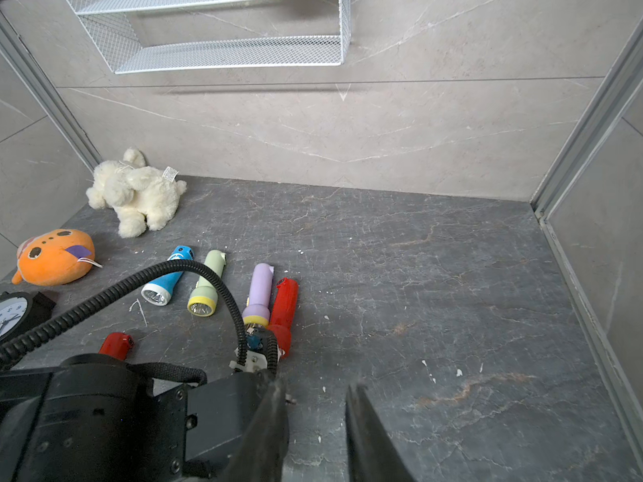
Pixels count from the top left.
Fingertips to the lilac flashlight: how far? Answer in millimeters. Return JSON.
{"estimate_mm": 351}
